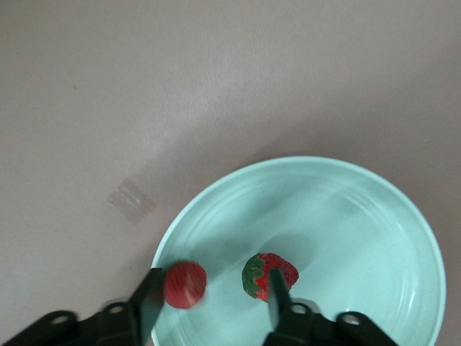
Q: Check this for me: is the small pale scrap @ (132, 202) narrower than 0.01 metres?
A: no
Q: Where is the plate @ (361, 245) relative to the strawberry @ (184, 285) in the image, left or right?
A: right
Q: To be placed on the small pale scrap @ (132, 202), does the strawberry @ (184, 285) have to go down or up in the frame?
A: up
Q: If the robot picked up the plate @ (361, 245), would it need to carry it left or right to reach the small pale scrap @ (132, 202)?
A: left
